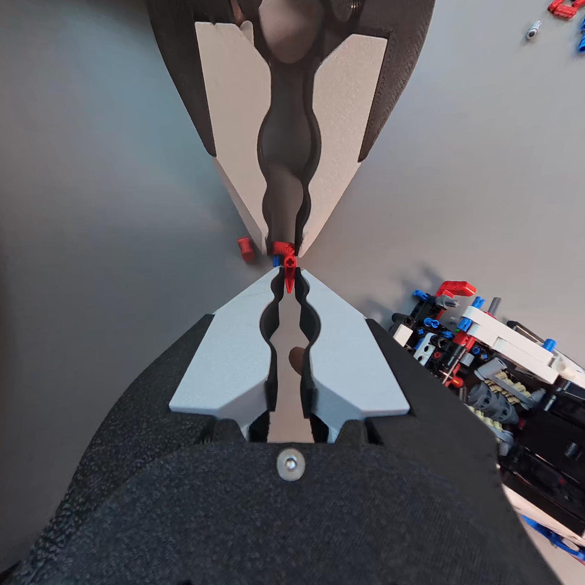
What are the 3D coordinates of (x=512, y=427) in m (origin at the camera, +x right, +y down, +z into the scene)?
(0.145, 0.089, 0.162)

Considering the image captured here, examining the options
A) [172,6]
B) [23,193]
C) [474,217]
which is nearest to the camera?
[172,6]

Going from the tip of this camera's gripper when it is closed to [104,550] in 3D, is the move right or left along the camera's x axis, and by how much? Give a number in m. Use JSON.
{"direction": "left", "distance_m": 0.030}

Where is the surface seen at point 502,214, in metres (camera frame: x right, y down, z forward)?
(0.158, -0.059, 0.185)

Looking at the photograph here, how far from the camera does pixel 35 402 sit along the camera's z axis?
15.7 cm

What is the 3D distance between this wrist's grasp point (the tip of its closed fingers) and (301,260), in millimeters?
21

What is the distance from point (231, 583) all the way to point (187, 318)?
14.4 cm

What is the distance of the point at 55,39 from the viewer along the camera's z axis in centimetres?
14.5

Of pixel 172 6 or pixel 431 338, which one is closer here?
pixel 172 6

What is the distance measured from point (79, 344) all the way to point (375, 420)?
185 mm

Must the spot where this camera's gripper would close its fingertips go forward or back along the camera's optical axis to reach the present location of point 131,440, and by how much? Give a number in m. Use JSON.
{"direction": "back", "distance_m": 0.096}

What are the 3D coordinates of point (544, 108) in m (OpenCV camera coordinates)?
(0.187, -0.137, 0.182)

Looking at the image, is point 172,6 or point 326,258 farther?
point 326,258

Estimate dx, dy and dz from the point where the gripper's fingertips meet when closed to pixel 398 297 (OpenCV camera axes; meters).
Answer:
(0.078, 0.018, 0.028)

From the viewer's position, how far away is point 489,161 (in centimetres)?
18.0

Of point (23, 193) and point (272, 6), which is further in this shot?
point (23, 193)

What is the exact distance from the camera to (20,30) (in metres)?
0.142

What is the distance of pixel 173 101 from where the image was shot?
0.506 ft

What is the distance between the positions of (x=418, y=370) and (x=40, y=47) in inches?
10.21

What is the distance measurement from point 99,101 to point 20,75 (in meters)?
0.044

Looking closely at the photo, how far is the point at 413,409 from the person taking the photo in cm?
6.4

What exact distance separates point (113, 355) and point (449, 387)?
8.80 inches

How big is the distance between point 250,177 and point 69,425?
19.4 centimetres

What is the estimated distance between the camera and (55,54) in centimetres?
14.5

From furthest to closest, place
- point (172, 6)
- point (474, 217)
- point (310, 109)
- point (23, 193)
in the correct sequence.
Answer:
point (474, 217), point (23, 193), point (310, 109), point (172, 6)

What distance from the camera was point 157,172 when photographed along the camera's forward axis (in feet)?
0.512

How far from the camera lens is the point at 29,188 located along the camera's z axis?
0.148 metres
